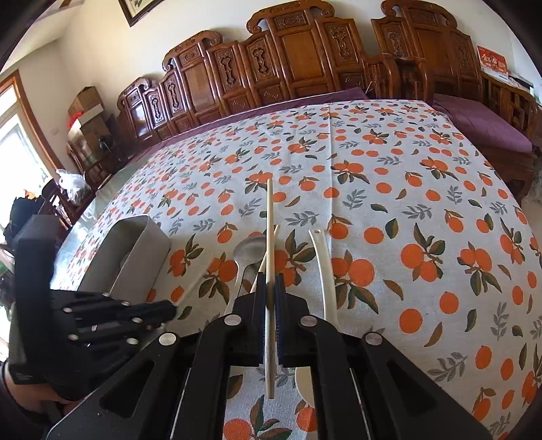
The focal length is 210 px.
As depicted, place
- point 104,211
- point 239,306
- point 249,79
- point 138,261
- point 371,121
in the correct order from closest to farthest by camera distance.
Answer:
point 239,306 → point 138,261 → point 371,121 → point 104,211 → point 249,79

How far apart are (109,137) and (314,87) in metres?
1.799

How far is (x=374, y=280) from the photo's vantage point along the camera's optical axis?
163mm

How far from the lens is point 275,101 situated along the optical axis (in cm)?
107.8

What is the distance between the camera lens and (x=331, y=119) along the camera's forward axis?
0.415 m

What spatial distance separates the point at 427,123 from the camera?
30.7 cm

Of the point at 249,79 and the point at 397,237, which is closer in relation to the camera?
the point at 397,237

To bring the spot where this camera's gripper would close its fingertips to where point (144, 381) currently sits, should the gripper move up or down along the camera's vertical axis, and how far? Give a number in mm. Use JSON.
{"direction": "down", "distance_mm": 16}

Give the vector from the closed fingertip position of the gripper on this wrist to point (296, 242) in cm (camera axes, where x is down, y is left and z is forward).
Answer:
(-2.1, -2.7, 8.9)

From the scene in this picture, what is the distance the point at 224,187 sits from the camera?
34.0 centimetres

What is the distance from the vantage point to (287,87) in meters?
1.004

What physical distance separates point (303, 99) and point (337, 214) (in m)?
1.008

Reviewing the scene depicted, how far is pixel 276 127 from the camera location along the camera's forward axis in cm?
46.2

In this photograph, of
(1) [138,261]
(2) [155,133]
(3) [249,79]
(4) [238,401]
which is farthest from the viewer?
(2) [155,133]

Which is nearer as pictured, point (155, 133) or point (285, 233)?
point (285, 233)

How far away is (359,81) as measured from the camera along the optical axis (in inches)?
33.72

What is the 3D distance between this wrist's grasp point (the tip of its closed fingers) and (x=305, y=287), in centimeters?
6.3

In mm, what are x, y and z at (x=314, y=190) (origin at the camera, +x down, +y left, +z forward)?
(-49, -58, 264)

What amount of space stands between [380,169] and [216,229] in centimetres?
24.1

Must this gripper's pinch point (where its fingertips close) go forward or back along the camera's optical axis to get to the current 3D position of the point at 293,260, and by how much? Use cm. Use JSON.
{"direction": "forward", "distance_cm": 7.5}

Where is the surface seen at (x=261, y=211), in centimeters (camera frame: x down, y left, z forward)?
(-2.2, 1.1, 26.9)

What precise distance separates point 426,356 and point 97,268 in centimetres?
42.7

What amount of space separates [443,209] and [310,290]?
18.3 cm

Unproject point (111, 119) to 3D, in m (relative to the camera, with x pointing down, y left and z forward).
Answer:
(-1.115, 1.627, 1.456)

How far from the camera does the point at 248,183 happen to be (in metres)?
0.324

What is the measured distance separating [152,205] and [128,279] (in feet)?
0.781

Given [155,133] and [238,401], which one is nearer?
[238,401]
